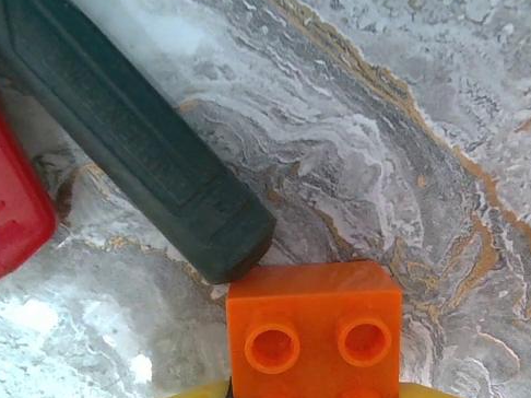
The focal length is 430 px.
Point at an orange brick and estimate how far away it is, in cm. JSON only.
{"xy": [314, 329], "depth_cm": 7.7}
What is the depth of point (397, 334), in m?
0.078
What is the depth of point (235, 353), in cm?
7.8
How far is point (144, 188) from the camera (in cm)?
7.6
